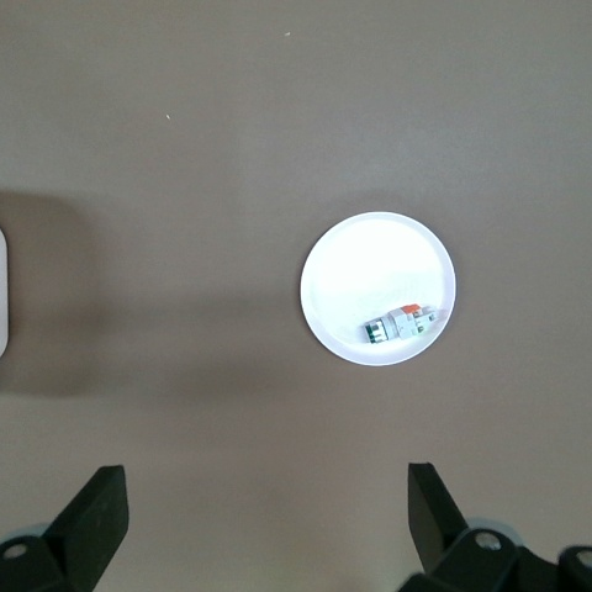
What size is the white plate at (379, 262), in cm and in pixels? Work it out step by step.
Real span ~ 18.4 cm
Edges: (378, 212), (378, 365)
Span in the image = 365 - 212 = 153 px
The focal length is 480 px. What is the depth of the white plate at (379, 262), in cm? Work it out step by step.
Depth = focal length * real span / span in the image = 480 * 18.4 / 153 = 57.7 cm
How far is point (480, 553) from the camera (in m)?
0.10
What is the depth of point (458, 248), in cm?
57.7
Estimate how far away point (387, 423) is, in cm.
61.1
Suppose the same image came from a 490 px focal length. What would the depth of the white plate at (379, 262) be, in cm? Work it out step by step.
Depth = focal length * real span / span in the image = 490 * 18.4 / 153 = 58.9 cm
